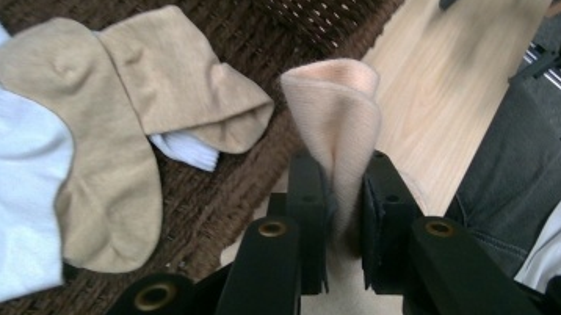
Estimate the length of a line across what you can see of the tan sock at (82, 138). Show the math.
Physical span: about 16.4 cm
Edge pixels: (38, 25), (133, 269)
Span in the image = sqrt((133 - 38)^2 + (269 - 25)^2) = 262 px
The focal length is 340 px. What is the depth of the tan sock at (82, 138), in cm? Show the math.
Distance = focal length * physical span / span in the image = 340 * 16.4 / 262 = 21.3 cm
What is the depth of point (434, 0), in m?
0.340
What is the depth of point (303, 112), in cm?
8.7
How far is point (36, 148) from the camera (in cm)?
20.7
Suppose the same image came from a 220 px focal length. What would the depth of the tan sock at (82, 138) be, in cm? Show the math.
Distance = focal length * physical span / span in the image = 220 * 16.4 / 262 = 13.8 cm
